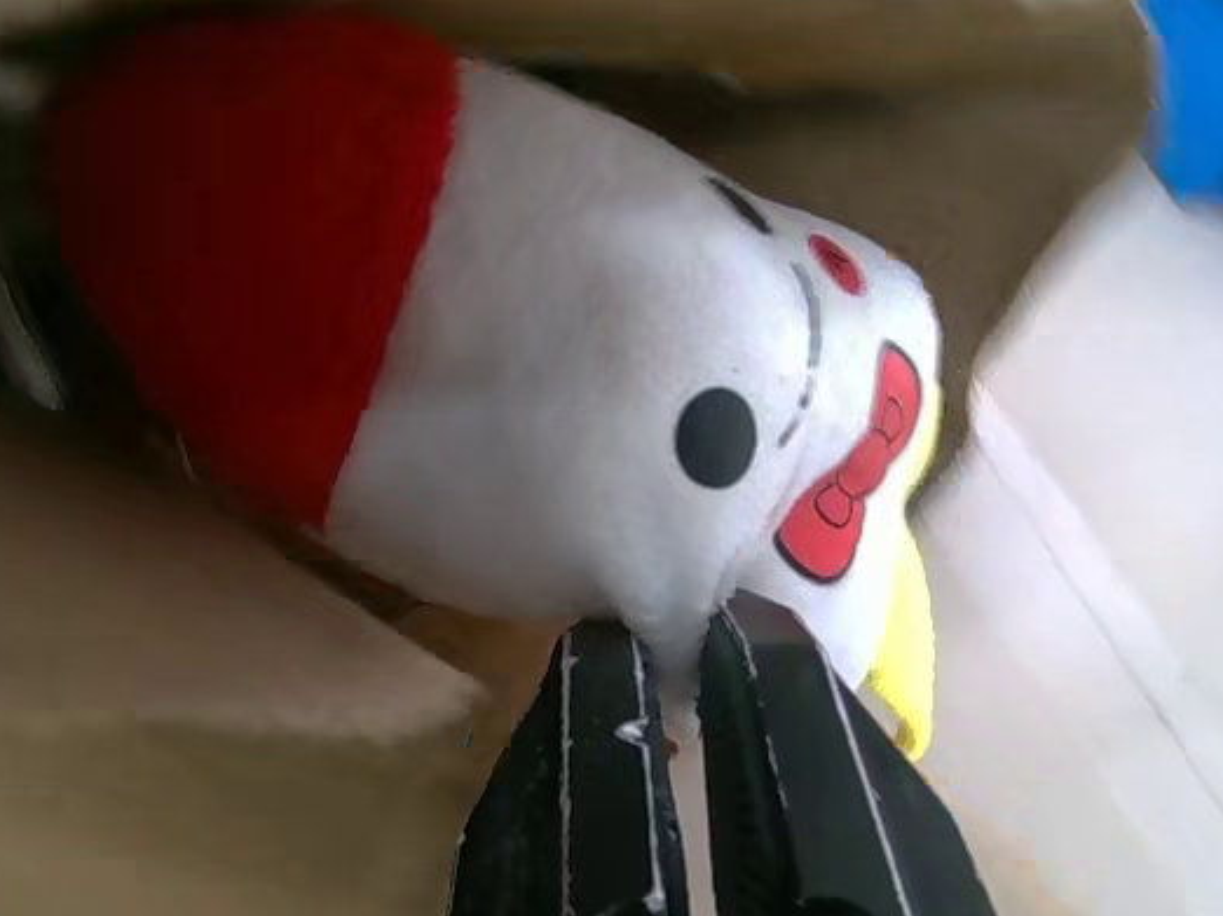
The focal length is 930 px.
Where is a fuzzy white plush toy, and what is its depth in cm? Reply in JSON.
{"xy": [540, 406], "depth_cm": 8.1}
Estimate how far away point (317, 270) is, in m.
0.087
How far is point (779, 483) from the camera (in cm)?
9.2
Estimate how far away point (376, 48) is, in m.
0.088
